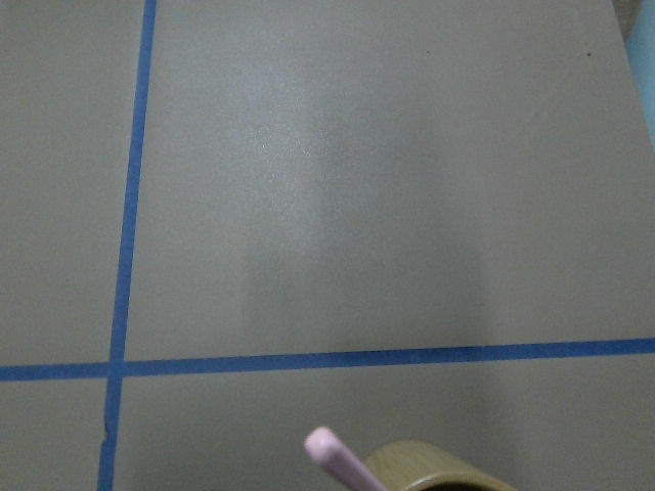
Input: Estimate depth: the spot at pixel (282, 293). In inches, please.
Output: 13.2 inches.
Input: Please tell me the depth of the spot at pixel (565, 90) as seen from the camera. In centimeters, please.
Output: 38.1 centimeters.
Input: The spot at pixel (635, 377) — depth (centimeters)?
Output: 31.8 centimeters.
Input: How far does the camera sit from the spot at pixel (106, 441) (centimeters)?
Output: 30.7 centimeters.
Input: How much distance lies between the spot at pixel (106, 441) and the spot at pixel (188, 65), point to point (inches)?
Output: 11.3 inches.
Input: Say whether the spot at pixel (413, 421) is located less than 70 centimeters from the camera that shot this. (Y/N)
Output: Y.
